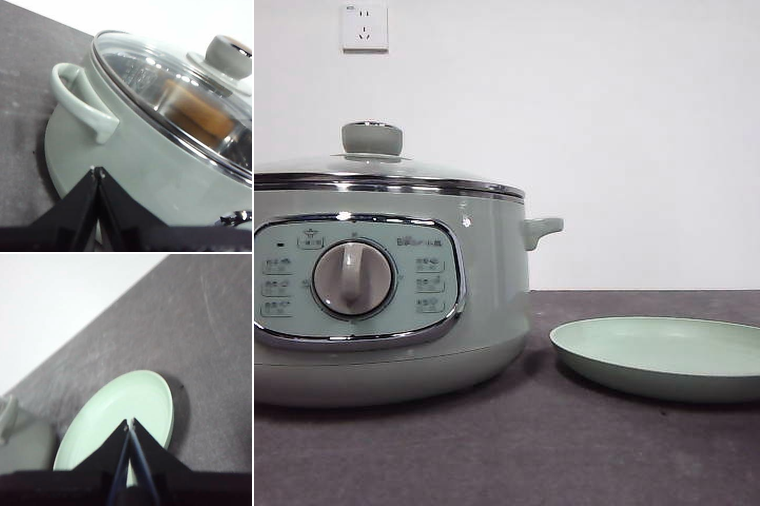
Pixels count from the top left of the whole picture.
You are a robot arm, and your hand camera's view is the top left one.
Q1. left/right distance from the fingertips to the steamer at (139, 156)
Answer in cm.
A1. 3.0 cm right

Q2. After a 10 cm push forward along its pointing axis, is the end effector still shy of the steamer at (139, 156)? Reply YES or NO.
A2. NO

